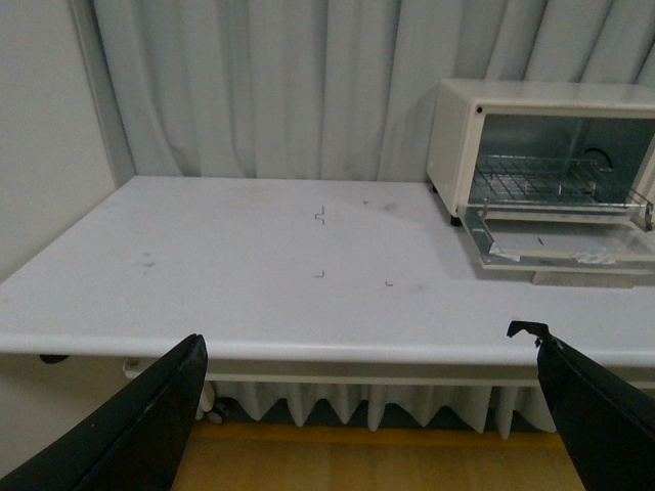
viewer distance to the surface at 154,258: 593 mm
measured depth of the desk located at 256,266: 581 mm
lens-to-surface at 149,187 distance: 808 mm
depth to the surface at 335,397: 924 mm
